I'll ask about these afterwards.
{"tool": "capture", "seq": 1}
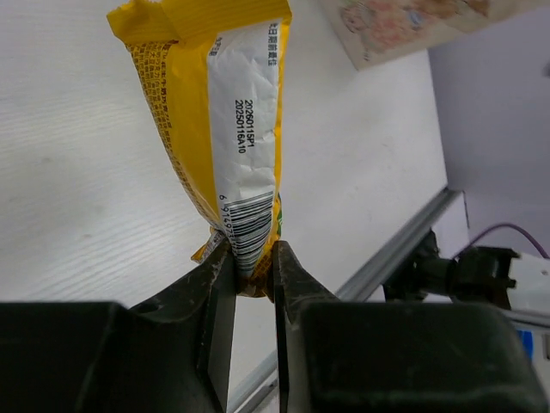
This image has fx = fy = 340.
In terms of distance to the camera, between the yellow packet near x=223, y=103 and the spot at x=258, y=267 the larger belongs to the spot at x=258, y=267.
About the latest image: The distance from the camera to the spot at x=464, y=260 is 50.1 centimetres.
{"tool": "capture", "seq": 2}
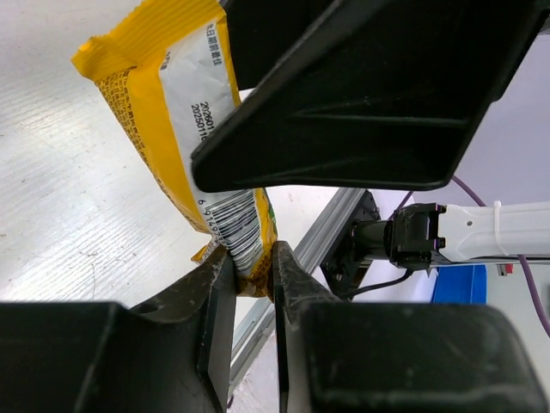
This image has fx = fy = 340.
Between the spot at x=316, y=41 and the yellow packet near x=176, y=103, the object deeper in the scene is the yellow packet near x=176, y=103.
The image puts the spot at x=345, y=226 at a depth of 53.0 centimetres.
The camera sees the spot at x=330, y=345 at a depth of 3.2 centimetres.
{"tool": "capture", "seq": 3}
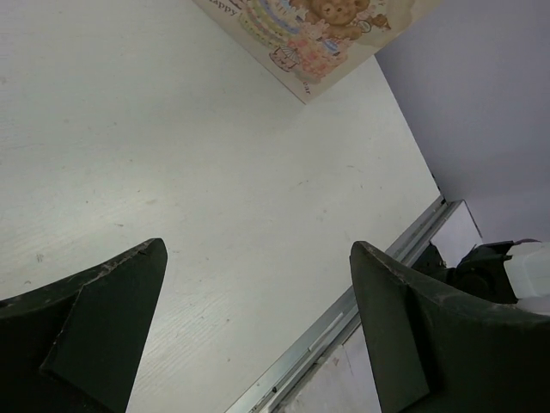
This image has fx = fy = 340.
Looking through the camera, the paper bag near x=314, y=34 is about 39.8 centimetres away.
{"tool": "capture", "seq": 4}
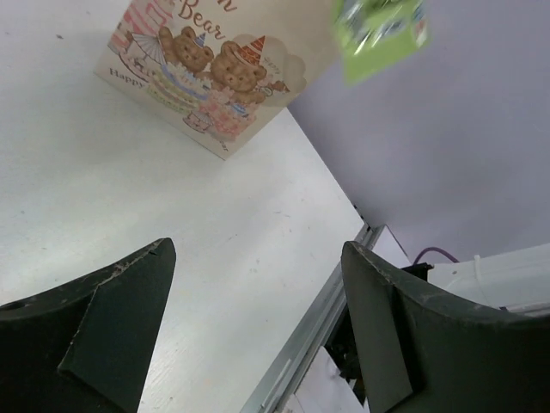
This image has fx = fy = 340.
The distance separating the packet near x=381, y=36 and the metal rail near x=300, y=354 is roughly 40.6 centimetres.
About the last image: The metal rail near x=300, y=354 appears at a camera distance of 46.2 centimetres.
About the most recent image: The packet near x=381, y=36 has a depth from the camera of 18.0 centimetres.
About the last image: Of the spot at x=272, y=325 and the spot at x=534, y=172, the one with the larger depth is the spot at x=534, y=172.
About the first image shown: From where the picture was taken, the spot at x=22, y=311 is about 3.4 centimetres away.
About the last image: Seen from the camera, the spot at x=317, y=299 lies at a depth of 53.4 centimetres.
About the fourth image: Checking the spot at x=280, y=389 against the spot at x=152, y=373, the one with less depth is the spot at x=152, y=373.
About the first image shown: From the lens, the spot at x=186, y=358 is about 7.1 centimetres away.
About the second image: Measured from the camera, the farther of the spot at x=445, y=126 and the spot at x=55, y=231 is the spot at x=55, y=231.
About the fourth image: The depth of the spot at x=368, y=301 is 10.9 centimetres.
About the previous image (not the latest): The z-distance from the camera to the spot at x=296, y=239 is 42.5 centimetres.
